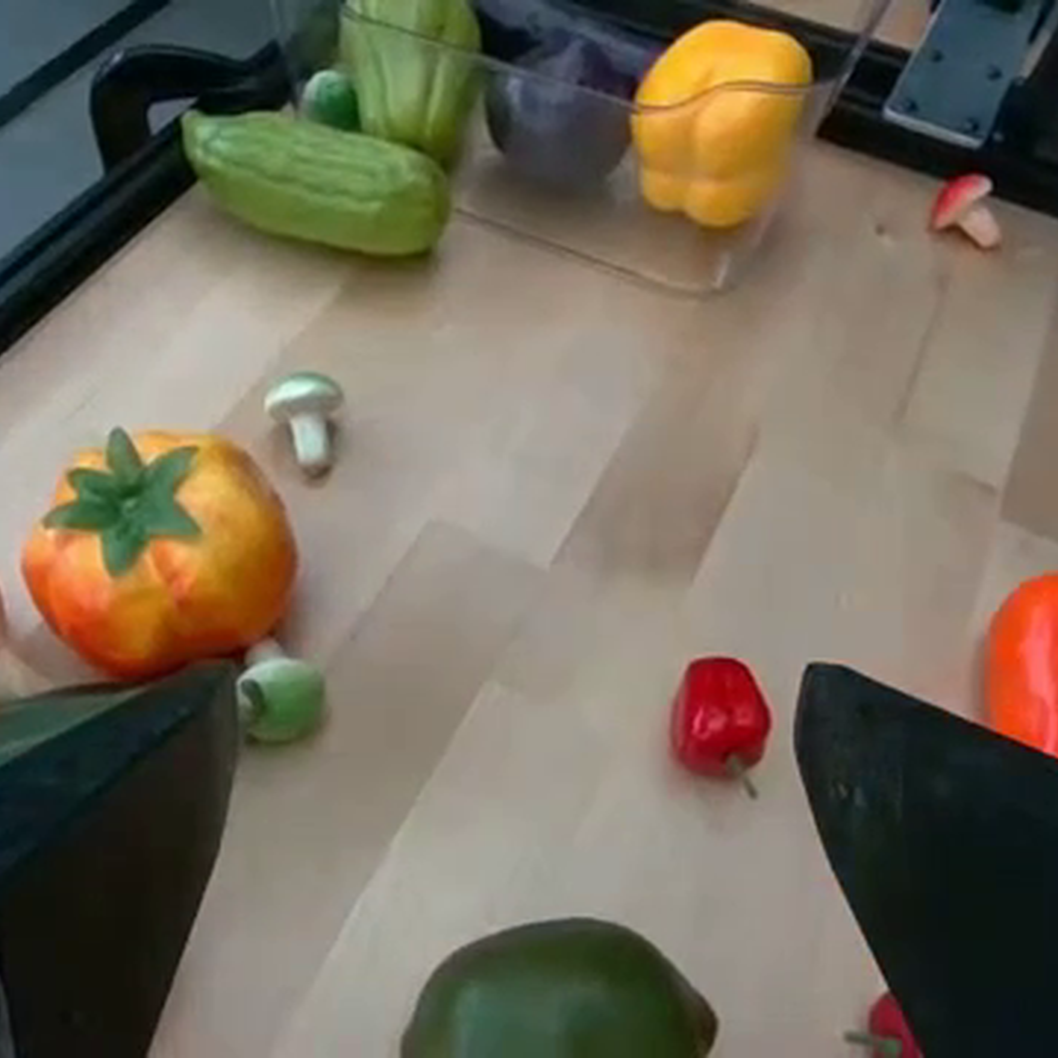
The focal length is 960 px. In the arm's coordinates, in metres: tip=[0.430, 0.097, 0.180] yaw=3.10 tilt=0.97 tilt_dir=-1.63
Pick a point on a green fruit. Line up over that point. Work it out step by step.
Green fruit: at (559, 988)
Spot straight below the gripper: (468, 978)
Error right in the image ~ 0.021 m
Error up in the image ~ -0.004 m
Image right, in the arm's axes = (cos(yaw), sin(yaw)) = (cos(3.10), sin(3.10)) = (-0.999, 0.042)
Image up, in the arm's axes = (-sin(yaw), cos(yaw)) = (-0.042, -0.999)
Move = error right * image right + error up * image up = 0.021 * (-0.999, 0.042) + (-0.004) * (-0.042, -0.999) = (-0.021, 0.005) m
Goal = tip + move = (0.430, 0.097) + (-0.021, 0.005) = (0.409, 0.102) m
Distance to move = sqrt((-0.021)**2 + 0.005**2) = 0.022 m
Lined up already (within 0.02 m)? 0.022 >= 0.02, so no
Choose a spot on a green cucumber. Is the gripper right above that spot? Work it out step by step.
Green cucumber: at (324, 186)
Spot straight below the gripper: (468, 978)
Error right in the image ~ -0.057 m
Error up in the image ~ 0.307 m
Image right, in the arm's axes = (cos(yaw), sin(yaw)) = (cos(3.10), sin(3.10)) = (-0.999, 0.042)
Image up, in the arm's axes = (-sin(yaw), cos(yaw)) = (-0.042, -0.999)
Move = error right * image right + error up * image up = -0.057 * (-0.999, 0.042) + 0.307 * (-0.042, -0.999) = (0.044, -0.309) m
Goal = tip + move = (0.430, 0.097) + (0.044, -0.309) = (0.474, -0.212) m
Distance to move = sqrt(0.044**2 + (-0.309)**2) = 0.312 m
Lined up (within 0.02 m)? 0.312 >= 0.02, so no
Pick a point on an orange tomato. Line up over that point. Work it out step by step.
Orange tomato: at (160, 545)
Spot straight below the gripper: (468, 978)
Error right in the image ~ -0.088 m
Error up in the image ~ 0.108 m
Image right, in the arm's axes = (cos(yaw), sin(yaw)) = (cos(3.10), sin(3.10)) = (-0.999, 0.042)
Image up, in the arm's axes = (-sin(yaw), cos(yaw)) = (-0.042, -0.999)
Move = error right * image right + error up * image up = -0.088 * (-0.999, 0.042) + 0.108 * (-0.042, -0.999) = (0.083, -0.112) m
Goal = tip + move = (0.430, 0.097) + (0.083, -0.112) = (0.513, -0.015) m
Distance to move = sqrt(0.083**2 + (-0.112)**2) = 0.139 m
Lined up already (within 0.02 m)? 0.139 >= 0.02, so no
